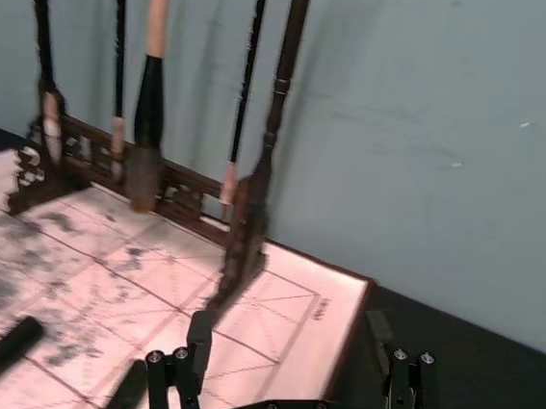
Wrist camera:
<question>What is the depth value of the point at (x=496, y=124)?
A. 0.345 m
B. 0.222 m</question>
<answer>A.</answer>
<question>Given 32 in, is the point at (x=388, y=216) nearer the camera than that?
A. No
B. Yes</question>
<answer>B.</answer>
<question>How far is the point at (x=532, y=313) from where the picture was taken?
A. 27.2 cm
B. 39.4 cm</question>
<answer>B.</answer>
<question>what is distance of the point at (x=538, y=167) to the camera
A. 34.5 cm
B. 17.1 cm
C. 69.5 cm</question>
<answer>A.</answer>
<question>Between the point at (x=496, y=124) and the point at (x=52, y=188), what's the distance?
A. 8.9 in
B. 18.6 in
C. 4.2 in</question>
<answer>B.</answer>
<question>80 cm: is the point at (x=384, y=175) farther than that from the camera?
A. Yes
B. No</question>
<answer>B.</answer>
